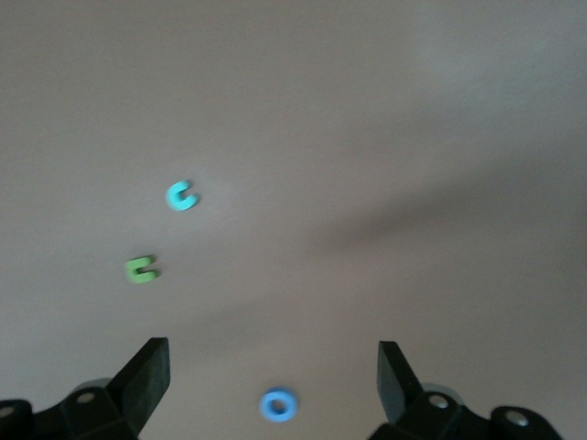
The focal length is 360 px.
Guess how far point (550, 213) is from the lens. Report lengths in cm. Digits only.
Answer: 29.7
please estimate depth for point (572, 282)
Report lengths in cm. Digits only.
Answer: 30.5
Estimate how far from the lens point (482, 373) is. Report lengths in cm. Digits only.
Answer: 32.5
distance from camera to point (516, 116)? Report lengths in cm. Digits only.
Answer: 28.7
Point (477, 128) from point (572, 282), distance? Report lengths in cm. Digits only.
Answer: 15.8
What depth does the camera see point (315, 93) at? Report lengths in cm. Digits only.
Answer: 29.9
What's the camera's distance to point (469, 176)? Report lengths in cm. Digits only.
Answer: 29.8
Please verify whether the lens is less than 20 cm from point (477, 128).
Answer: Nope
